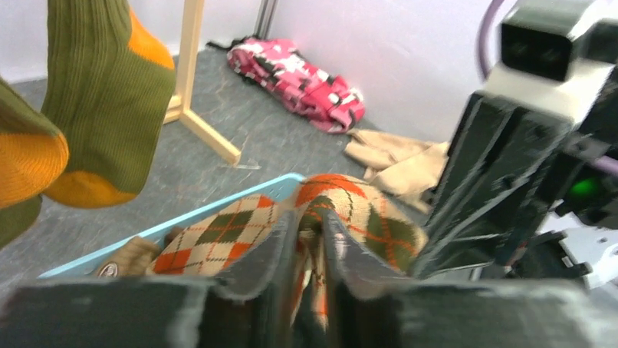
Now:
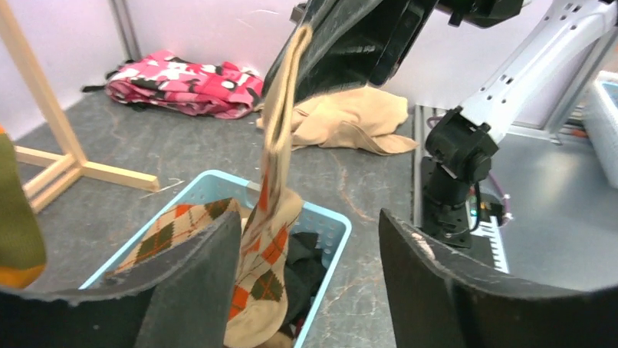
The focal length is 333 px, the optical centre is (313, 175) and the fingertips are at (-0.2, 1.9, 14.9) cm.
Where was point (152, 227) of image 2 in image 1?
[233, 206]
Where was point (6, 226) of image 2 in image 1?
[129, 148]
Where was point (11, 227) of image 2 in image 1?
[132, 151]
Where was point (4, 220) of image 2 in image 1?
[131, 142]
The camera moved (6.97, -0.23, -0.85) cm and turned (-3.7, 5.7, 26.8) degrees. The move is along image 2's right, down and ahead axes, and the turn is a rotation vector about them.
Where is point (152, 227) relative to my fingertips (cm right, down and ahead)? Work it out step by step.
In image 1: (233, 206)
Lens distortion: small
With the camera's turn undone = (233, 206) rotated by (3.7, -5.7, -26.8) degrees = (217, 227)
Parallax in x = 217 - 152 = 65 px
Pixels from centre = 217 - 313 = -96 px
Depth = (focal length * move right - pixels from centre * move ahead) / parallax = (333 * 6.97 - (-96) * (-0.85)) / 65 = (2321.01 - 81.6) / 65 = 2239.41 / 65 = 34.5 cm
Right of the camera ~ -16.8 cm
Down from the camera ~ 5.5 cm
From the fingertips = (right, down, depth) - fingertips = (-16.8, 5.5, 34.5) - (-0.2, 1.9, 14.9) = (-16.6, 3.6, 19.6) cm
If I closed now, would that point be between the fingertips? no
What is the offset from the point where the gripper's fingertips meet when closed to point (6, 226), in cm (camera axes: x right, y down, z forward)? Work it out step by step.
In image 1: (129, 148)
Lens distortion: small
With the camera's turn undone = (129, 148) rotated by (3.7, -5.7, -26.8) degrees = (88, 224)
Parallax in x = 88 - 6 = 82 px
Pixels from centre = 88 - 313 = -225 px
Depth = (focal length * move right - pixels from centre * move ahead) / parallax = (333 * 6.97 - (-225) * (-0.85)) / 82 = (2321.01 - 191.25) / 82 = 2129.76 / 82 = 26.0 cm
Right of the camera ~ -24.3 cm
Down from the camera ~ 4.0 cm
From the fingertips = (right, down, depth) - fingertips = (-24.3, 4.0, 26.0) - (-0.2, 1.9, 14.9) = (-24.1, 2.1, 11.1) cm
If I closed now, would that point be between the fingertips? no
